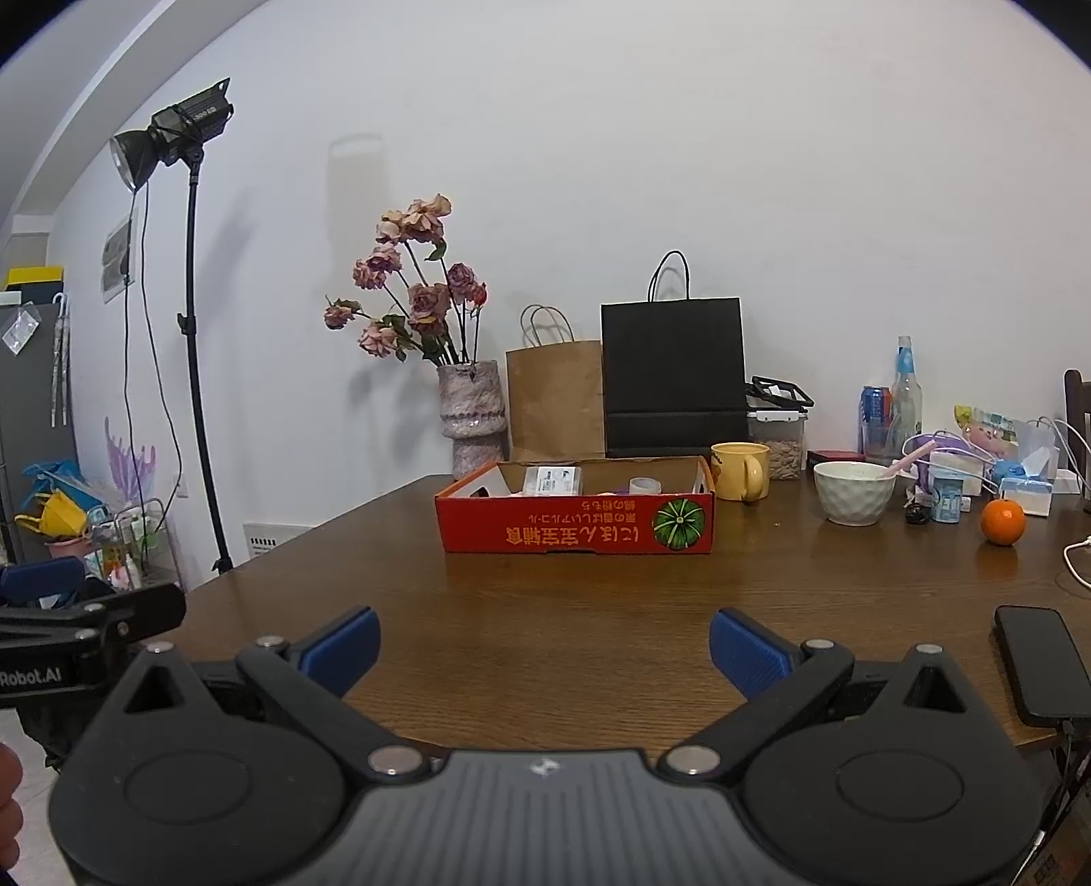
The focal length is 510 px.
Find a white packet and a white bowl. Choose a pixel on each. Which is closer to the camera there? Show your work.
White packet: pixel (554, 481), depth ≈ 76.1 cm
White bowl: pixel (854, 493), depth ≈ 56.1 cm
Depths: 56.1 < 76.1
Closer to the camera: white bowl
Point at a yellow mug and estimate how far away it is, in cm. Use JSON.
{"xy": [740, 471], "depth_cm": 73.5}
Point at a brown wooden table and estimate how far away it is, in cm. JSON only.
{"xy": [546, 600], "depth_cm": 47.7}
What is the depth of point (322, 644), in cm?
9.8
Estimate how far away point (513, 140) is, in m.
0.930
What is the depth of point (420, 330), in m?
0.891
